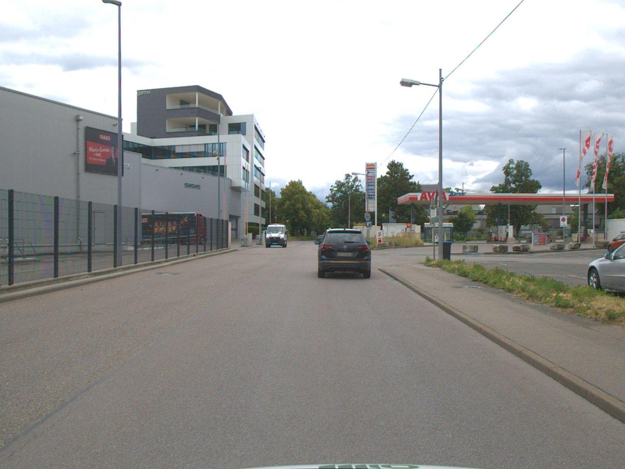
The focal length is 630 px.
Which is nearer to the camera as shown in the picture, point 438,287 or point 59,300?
point 59,300

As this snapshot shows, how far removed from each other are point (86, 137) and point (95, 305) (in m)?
34.3

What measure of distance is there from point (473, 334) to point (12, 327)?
7.32 m

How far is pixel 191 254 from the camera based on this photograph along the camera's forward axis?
35.4 meters

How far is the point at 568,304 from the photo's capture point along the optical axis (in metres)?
11.9

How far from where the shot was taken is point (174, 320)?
36.4 feet

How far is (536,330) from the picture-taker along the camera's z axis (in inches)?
370

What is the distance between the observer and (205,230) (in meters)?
39.3

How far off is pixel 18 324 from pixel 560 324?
28.9ft

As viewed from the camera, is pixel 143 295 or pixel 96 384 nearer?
pixel 96 384

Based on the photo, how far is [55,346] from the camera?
28.2 ft

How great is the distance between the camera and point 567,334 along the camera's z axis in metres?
9.01

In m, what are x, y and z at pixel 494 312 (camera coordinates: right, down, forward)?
(3.41, 1.39, 11.70)

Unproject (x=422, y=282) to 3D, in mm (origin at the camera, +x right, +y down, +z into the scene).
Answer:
(3235, 1349, 18496)

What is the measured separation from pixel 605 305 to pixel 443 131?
55.2 ft

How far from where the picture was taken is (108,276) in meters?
20.5

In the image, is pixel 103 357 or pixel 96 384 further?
pixel 103 357

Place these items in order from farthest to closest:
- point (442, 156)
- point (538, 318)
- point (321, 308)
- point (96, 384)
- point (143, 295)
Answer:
1. point (442, 156)
2. point (143, 295)
3. point (321, 308)
4. point (538, 318)
5. point (96, 384)

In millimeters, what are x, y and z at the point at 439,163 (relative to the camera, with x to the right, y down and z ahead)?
(5486, -2923, 26997)

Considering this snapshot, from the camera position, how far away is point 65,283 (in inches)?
682

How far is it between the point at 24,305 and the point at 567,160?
50.2 metres

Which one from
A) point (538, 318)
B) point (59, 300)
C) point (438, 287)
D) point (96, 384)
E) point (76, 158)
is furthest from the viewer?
point (76, 158)

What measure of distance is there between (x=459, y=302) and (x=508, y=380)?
6766 millimetres
